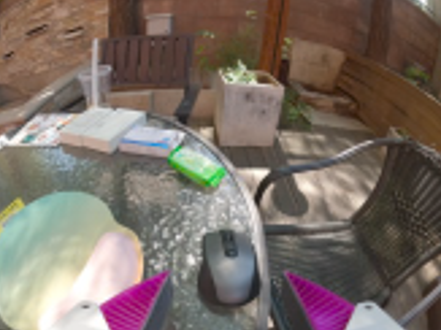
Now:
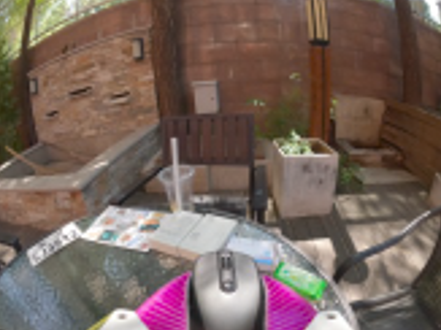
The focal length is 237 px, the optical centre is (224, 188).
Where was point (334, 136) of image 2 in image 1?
[286, 76]
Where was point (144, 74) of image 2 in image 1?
[100, 8]
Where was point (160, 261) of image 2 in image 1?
[68, 154]
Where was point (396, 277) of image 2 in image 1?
[337, 215]
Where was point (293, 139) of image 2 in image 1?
[239, 68]
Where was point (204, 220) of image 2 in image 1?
[113, 113]
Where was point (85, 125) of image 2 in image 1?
[37, 62]
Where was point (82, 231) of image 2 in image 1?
[9, 139]
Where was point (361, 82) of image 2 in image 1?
[322, 31]
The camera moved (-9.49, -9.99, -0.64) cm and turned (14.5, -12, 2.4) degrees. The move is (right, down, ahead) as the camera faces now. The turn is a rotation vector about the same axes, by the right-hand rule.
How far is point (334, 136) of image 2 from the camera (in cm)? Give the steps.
Same point in image 1: (286, 76)
Lens distortion: too large to triangulate
Depth by eye ~ 302.5 cm
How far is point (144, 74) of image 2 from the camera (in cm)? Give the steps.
Same point in image 1: (100, 8)
Lens distortion: too large to triangulate
Depth by eye ~ 279.5 cm
